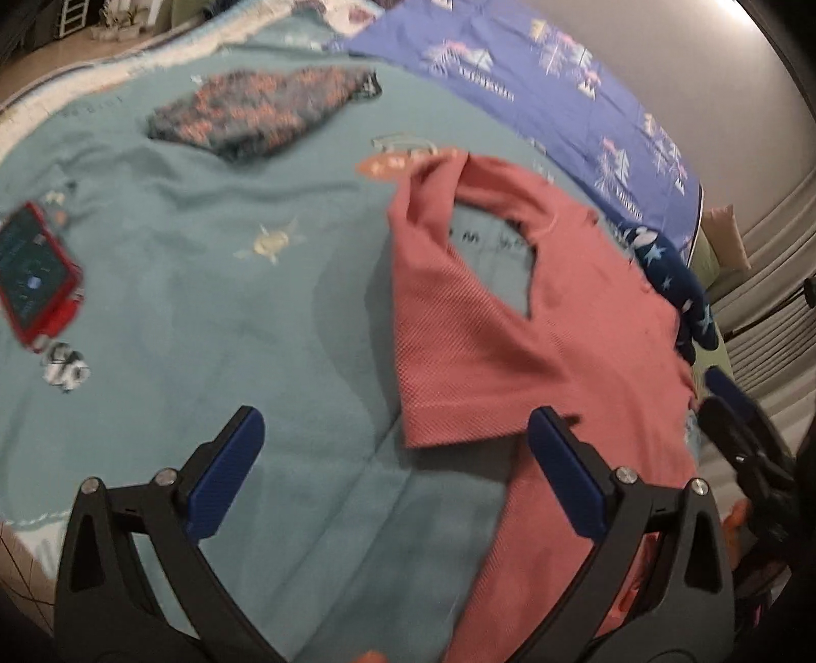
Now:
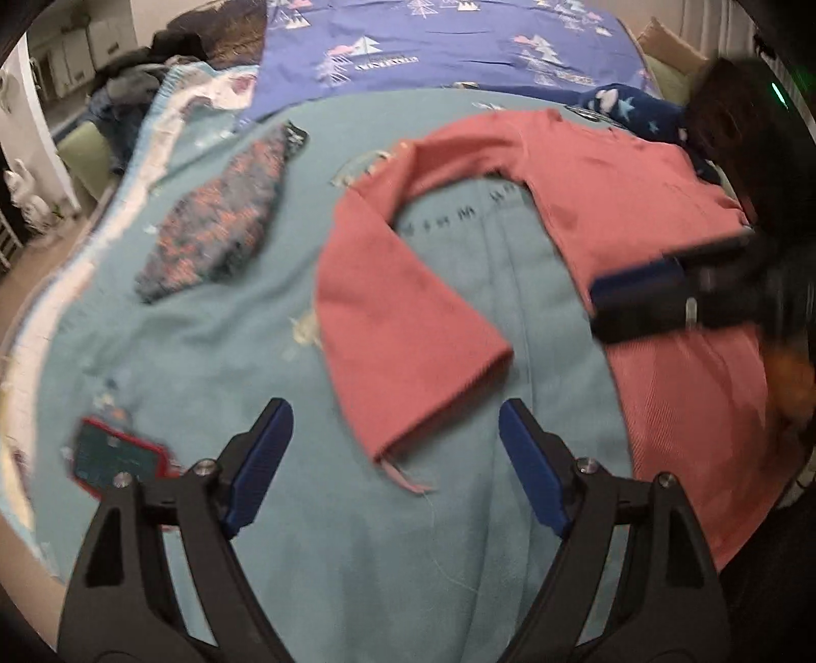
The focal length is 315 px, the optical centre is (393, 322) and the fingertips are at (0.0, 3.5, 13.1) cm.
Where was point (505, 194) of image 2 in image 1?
[513, 245]
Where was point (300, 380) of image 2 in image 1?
[237, 282]
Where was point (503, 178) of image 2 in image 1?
[519, 232]
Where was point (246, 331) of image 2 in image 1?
[217, 212]
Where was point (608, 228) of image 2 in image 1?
[580, 329]
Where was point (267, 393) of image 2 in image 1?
[200, 278]
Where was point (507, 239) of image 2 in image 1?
[492, 279]
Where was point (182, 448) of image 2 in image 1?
[94, 280]
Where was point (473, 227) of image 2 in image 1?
[470, 251]
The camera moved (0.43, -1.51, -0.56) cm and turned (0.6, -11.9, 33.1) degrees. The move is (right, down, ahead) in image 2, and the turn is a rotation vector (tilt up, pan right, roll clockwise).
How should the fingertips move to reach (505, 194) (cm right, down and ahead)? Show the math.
In image 1: (513, 245)
Lens distortion: too large to triangulate
Depth by eye ≈ 22.0 cm
Right of the camera ≈ 8.7 cm
Down from the camera ≈ -10.0 cm
Offset = (right, down, depth) - fingertips = (8.7, -10.0, 22.0) - (0.0, 3.5, 13.1) = (8.7, -13.5, 8.9) cm
If I closed now, would that point be between the fingertips? no
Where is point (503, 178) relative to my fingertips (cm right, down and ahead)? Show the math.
In image 1: (519, 232)
Lens distortion: too large to triangulate
Depth by eye ≈ 23.2 cm
Right of the camera ≈ 9.1 cm
Down from the camera ≈ -12.0 cm
Offset = (right, down, depth) - fingertips = (9.1, -12.0, 23.2) - (0.0, 3.5, 13.1) = (9.1, -15.5, 10.1) cm
If I closed now, would that point be between the fingertips? no
